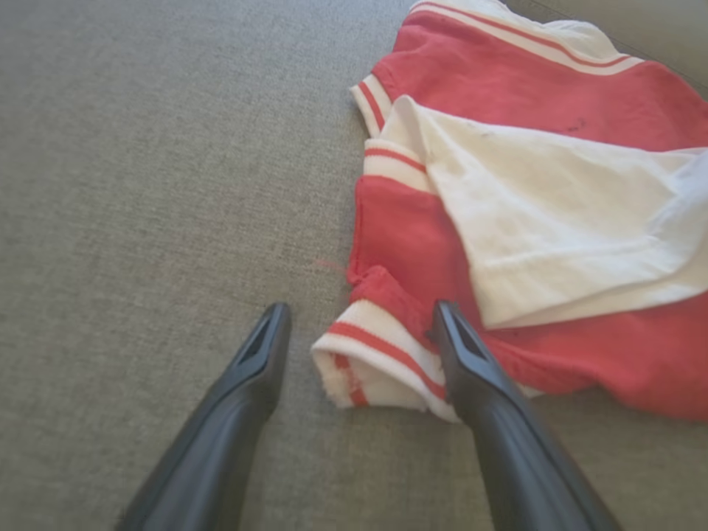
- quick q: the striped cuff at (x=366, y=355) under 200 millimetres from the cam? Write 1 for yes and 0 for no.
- 1
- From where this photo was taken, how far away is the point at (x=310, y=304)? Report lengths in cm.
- 10.4 centimetres
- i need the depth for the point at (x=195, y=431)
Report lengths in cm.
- 6.4 centimetres
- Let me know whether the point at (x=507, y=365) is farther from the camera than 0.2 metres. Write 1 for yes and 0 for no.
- 0
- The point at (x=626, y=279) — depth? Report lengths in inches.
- 4.1 inches
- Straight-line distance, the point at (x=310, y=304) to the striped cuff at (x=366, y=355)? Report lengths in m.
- 0.026 metres
